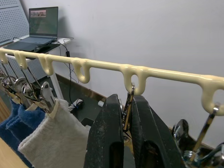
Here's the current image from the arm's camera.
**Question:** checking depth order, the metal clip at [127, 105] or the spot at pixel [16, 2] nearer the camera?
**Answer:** the metal clip at [127, 105]

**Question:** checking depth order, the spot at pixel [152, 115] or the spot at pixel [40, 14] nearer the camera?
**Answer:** the spot at pixel [152, 115]

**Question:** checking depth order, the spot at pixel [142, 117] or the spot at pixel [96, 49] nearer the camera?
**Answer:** the spot at pixel [142, 117]

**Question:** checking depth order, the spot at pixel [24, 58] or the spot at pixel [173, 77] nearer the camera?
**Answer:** the spot at pixel [173, 77]

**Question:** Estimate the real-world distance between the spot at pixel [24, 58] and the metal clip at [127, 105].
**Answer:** 11.5 cm

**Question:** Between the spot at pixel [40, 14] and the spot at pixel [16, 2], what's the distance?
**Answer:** 40.9 cm

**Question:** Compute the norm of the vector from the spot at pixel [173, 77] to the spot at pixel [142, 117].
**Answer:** 3.0 cm

